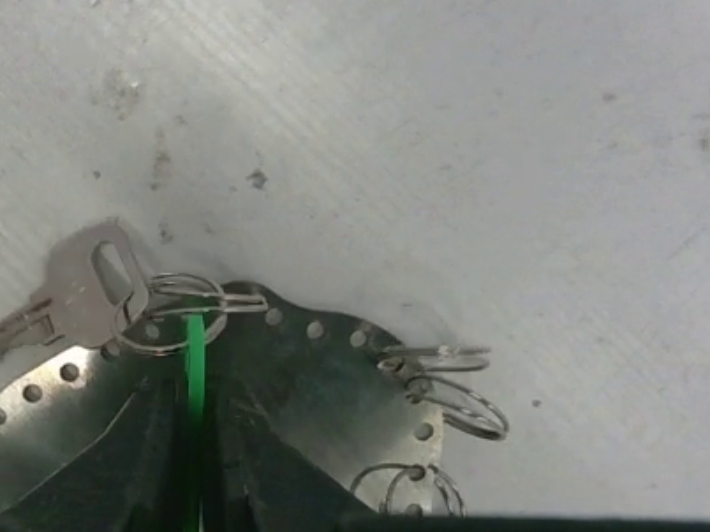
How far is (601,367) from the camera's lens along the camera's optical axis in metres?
0.186

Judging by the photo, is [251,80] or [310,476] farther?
[251,80]

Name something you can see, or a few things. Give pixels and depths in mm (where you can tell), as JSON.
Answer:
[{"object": "green key", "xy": [191, 453]}, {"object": "bench", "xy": [559, 101], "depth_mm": 173}]

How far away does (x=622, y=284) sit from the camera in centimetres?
18.3

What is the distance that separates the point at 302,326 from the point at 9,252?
0.065 m

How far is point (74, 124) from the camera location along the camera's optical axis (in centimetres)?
15.1

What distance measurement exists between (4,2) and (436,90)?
9.0 cm

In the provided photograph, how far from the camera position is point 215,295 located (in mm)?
162

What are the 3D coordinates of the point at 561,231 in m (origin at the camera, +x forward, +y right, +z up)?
(0.178, 0.044, 0.007)

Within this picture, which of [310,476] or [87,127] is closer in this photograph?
[310,476]

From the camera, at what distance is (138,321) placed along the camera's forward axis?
0.160m

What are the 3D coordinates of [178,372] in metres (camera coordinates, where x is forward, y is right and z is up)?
(0.163, -0.039, -0.023)

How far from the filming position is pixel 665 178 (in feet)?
0.594

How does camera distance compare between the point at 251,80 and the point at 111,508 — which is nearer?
the point at 111,508

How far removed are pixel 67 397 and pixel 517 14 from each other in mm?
125

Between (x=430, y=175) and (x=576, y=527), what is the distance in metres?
0.138

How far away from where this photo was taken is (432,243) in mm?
172

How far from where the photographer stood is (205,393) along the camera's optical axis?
0.141 metres
